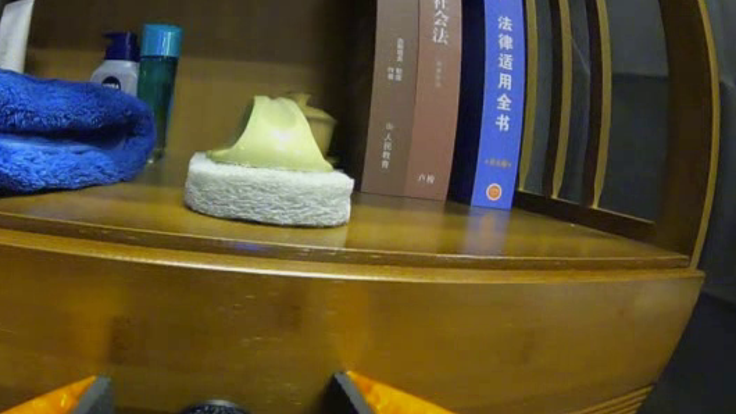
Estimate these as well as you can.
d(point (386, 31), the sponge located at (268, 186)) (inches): 9
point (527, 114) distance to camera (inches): 16
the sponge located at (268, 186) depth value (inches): 7
